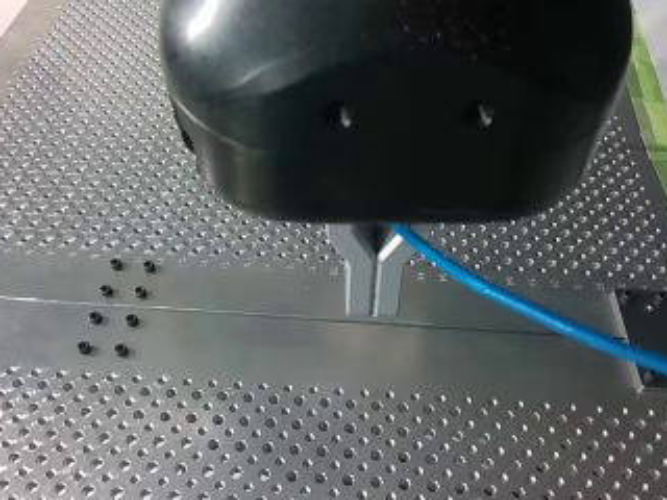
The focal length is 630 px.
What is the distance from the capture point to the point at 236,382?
49.5cm

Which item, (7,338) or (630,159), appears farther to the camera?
(630,159)

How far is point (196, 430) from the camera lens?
0.466 meters

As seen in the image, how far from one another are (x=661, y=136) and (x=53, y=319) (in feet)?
2.170

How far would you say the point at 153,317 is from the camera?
534mm

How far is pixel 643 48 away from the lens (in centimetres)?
84.7

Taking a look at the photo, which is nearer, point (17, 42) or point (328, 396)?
point (328, 396)

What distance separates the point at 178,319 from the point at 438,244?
250 millimetres

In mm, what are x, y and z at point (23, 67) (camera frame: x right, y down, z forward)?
(-378, -222, 779)

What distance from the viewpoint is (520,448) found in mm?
465

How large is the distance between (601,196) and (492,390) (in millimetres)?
270

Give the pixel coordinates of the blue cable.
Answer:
[555, 326]

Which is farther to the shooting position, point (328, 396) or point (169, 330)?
point (169, 330)

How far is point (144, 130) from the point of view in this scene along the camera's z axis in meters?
0.706

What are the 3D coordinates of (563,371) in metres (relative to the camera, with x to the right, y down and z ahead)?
(0.186, 0.099, 0.512)

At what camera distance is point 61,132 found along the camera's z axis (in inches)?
27.50

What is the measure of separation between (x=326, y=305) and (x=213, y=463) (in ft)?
0.542

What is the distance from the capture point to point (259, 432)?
1.537ft
